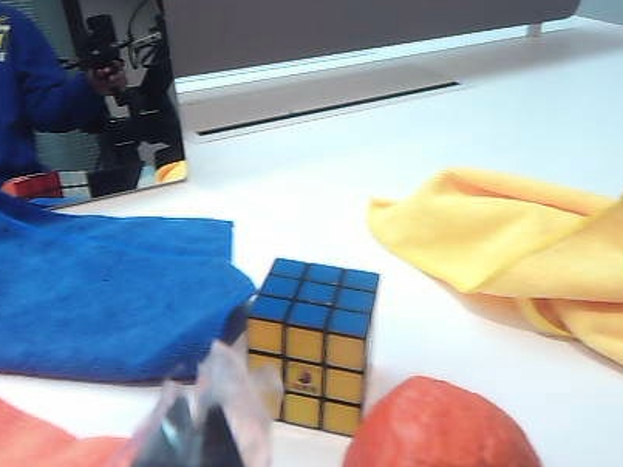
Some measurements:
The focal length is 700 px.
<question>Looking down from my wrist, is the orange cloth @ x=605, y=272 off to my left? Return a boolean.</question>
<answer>False</answer>
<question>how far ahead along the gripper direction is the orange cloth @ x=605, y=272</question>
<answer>0.254 m.</answer>
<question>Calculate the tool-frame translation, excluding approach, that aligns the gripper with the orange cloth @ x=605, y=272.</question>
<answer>Right 0.202 m, down 0.178 m.</answer>
